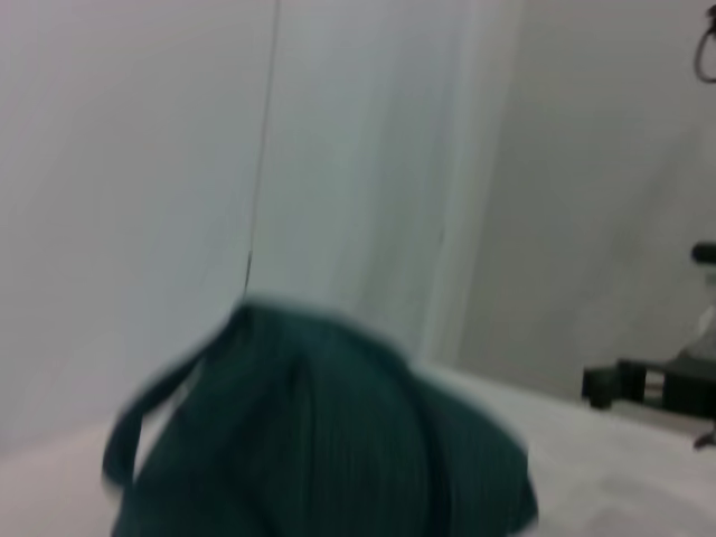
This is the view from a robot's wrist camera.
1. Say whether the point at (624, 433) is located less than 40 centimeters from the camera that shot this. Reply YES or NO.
NO
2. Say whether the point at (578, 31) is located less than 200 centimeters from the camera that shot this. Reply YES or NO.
YES
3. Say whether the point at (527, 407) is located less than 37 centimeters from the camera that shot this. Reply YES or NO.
NO
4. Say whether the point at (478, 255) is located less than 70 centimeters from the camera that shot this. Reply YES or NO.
NO
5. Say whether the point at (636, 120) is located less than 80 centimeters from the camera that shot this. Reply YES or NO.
NO
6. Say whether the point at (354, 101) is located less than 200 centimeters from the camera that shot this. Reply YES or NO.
YES
